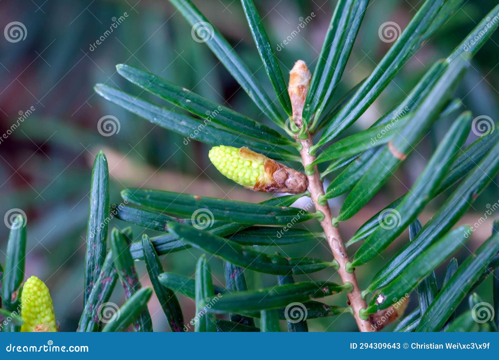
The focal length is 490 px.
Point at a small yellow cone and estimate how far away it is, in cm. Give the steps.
Location: (257, 171)
Opposite edges: (208, 154), (306, 188)
Span in the image = √((306 − 208)² + (188 − 154)²) = 104 px
Real span ≈ 1.3 cm
Distance from the camera = focal length × real span ÷ span in the image = 490 × 1.3 ÷ 104 = 6.1 cm
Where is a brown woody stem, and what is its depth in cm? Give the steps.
Location: (318, 190)
Opposite edges: (294, 66), (360, 329)
Span in the image = √((360 − 294)² + (329 − 66)²) = 271 px
Real span ≈ 3.5 cm
Distance from the camera = focal length × real span ÷ span in the image = 490 × 3.5 ÷ 271 = 6.3 cm
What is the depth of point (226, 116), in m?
0.059
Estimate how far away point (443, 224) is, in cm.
5.5
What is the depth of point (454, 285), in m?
0.053
